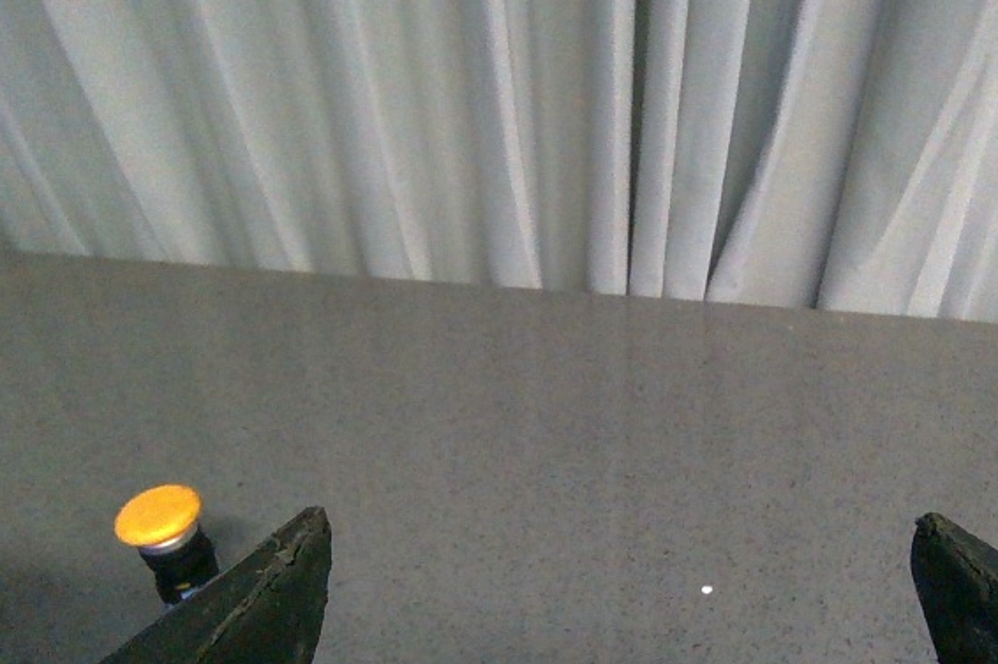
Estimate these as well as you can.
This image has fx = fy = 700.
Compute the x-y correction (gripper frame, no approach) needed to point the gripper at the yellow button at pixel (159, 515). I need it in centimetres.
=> left by 21, then down by 16
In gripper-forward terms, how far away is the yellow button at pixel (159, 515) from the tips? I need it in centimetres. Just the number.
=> 18
